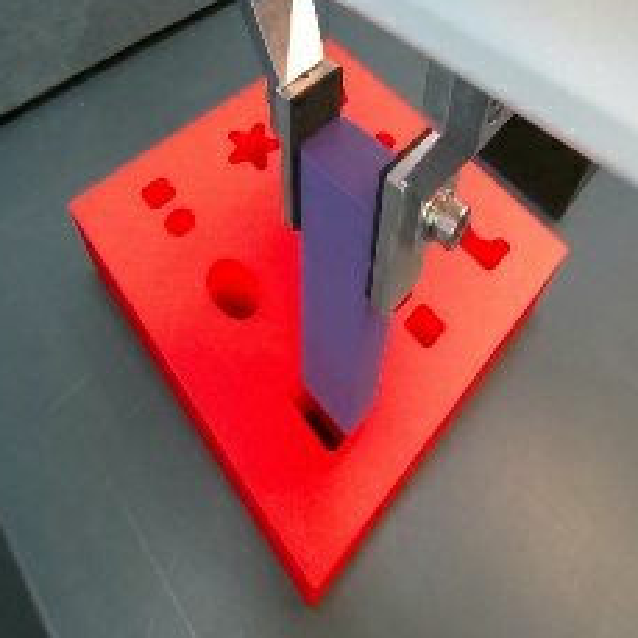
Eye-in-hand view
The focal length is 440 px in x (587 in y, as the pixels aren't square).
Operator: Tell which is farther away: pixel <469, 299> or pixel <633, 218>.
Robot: Pixel <633, 218>.
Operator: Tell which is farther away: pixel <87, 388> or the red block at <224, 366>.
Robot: Pixel <87, 388>.
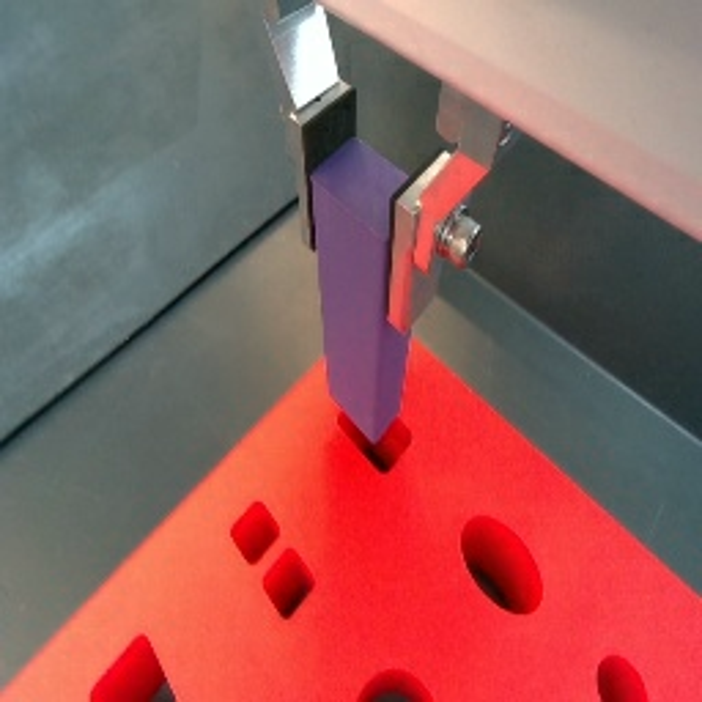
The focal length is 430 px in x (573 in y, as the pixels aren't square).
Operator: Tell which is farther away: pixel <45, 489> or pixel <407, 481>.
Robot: Pixel <45, 489>.
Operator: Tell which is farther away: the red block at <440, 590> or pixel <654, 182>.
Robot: The red block at <440, 590>.
